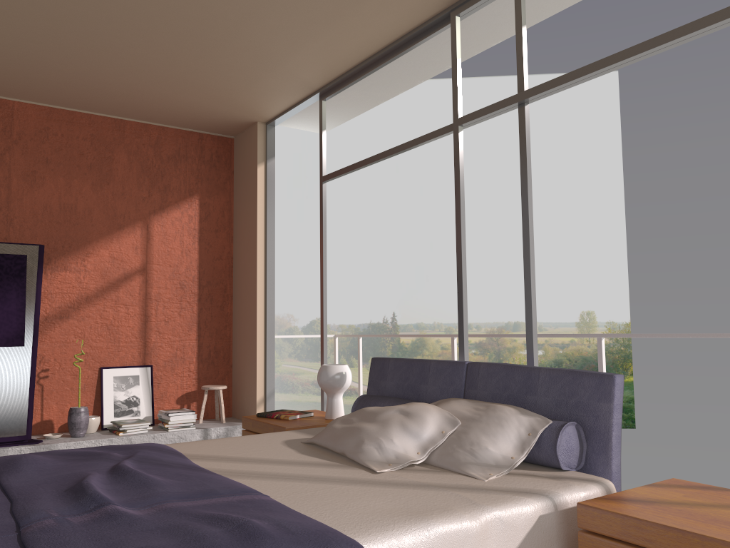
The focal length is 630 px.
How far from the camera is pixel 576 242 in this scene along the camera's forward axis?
2241cm

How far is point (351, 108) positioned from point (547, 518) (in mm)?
4483

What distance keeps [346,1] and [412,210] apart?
1921 cm

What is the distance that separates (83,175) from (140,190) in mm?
513

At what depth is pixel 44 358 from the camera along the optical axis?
5456 mm

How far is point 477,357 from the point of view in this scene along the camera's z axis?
22.4 m

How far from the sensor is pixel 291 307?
23.1 m

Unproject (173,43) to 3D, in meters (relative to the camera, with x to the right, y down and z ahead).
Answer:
(-1.35, -1.63, 4.47)

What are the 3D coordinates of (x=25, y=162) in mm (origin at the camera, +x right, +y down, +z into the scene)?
(-2952, -970, 5494)

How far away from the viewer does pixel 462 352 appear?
380 cm

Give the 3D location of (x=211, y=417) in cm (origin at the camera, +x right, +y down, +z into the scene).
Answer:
(-152, 142, 625)

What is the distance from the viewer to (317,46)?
179 inches

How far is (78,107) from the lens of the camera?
18.7ft

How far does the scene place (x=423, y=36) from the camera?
14.1 ft

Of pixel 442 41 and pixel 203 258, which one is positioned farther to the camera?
pixel 203 258

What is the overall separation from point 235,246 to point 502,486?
15.5 ft

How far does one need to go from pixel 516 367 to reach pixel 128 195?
14.4 ft

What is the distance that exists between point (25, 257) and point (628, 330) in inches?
818

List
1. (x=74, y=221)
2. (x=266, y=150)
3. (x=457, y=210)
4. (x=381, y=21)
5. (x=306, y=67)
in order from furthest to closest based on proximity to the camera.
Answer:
(x=266, y=150)
(x=74, y=221)
(x=306, y=67)
(x=381, y=21)
(x=457, y=210)

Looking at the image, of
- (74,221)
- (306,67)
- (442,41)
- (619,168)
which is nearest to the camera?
(442,41)

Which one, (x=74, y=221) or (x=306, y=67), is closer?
(x=306, y=67)

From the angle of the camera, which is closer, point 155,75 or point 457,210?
point 457,210

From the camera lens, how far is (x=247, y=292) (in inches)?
243
